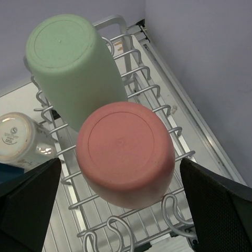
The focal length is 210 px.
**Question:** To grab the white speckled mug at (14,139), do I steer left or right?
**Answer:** left

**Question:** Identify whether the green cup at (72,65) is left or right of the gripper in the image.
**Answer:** left

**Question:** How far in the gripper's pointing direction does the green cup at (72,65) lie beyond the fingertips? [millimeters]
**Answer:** 38 millimeters

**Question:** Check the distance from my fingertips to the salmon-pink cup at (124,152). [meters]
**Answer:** 0.035 meters

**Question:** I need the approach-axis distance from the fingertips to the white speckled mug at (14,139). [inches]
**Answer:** 4.6 inches

